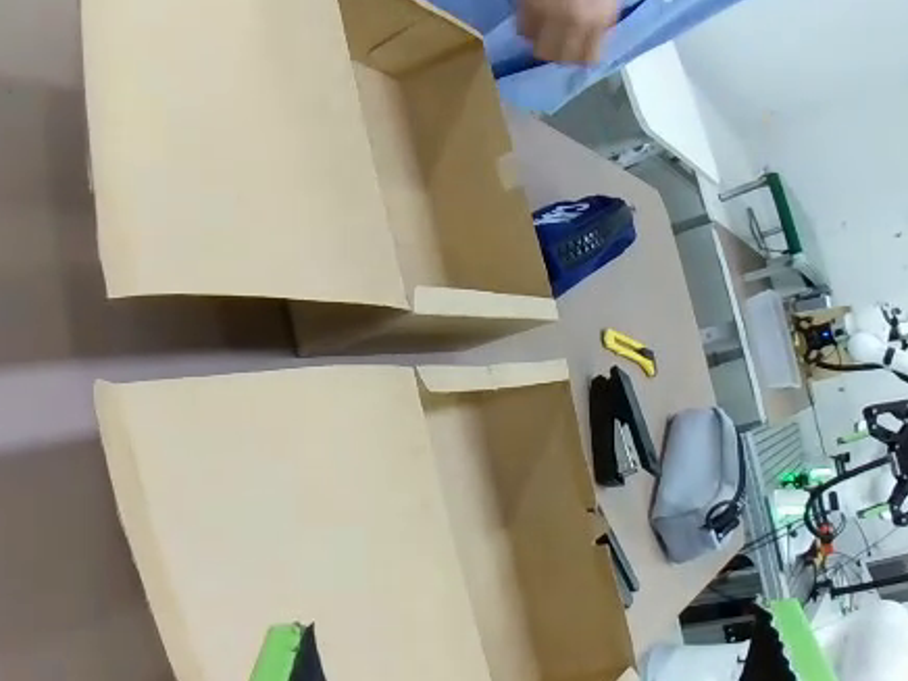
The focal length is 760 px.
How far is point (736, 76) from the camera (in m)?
2.717
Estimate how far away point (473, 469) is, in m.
0.557
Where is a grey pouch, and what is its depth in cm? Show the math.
Pixel: (700, 484)
Edge pixels: (659, 477), (745, 494)
Size in pixels = √((745 − 659)² + (494 − 477)²) = 88 px
True size ≈ 10.4 cm
Depth = focal length × true size / size in pixels = 760 × 10.4 / 88 = 89.8 cm
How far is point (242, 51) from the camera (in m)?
0.300
